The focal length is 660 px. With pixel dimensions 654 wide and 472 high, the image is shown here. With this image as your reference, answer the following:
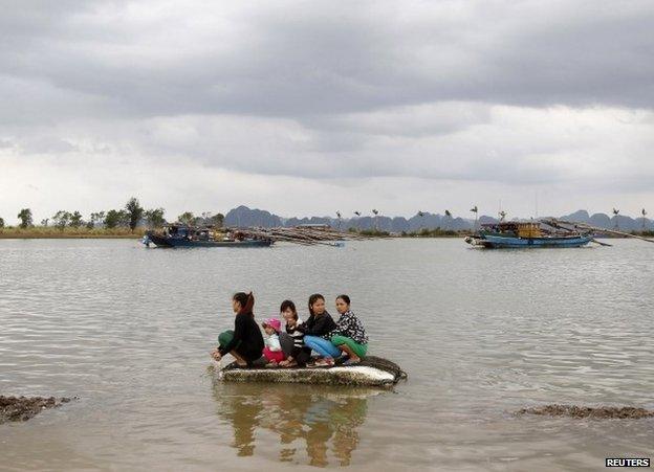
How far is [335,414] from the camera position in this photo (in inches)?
411

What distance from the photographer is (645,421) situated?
1008 centimetres

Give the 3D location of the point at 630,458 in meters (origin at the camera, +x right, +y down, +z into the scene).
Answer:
(3.86, 2.84, 8.41)

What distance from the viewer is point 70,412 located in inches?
415

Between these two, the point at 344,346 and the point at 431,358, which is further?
the point at 431,358

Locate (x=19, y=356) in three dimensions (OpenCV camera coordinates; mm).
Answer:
(-7196, 2820, 15484)

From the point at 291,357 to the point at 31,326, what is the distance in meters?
11.7

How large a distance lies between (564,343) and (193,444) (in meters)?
12.1

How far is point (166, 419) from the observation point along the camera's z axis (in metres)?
10.3

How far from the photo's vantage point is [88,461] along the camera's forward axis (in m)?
8.30

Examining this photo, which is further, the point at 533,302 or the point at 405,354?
the point at 533,302

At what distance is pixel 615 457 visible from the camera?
844 centimetres

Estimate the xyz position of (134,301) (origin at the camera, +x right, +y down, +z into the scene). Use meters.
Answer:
(-8.23, 2.83, 28.33)

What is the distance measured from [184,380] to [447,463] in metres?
6.51

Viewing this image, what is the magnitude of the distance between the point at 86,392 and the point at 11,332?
28.3 feet

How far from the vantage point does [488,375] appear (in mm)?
13805

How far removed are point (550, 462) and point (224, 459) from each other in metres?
4.08

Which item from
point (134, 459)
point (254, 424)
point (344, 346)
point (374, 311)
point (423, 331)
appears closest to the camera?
point (134, 459)

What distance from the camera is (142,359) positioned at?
15305 millimetres

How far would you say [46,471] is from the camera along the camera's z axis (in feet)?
26.0

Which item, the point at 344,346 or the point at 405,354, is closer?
the point at 344,346

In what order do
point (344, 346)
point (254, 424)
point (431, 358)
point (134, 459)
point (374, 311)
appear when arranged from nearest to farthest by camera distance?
point (134, 459) < point (254, 424) < point (344, 346) < point (431, 358) < point (374, 311)

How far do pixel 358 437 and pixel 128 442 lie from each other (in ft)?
10.4
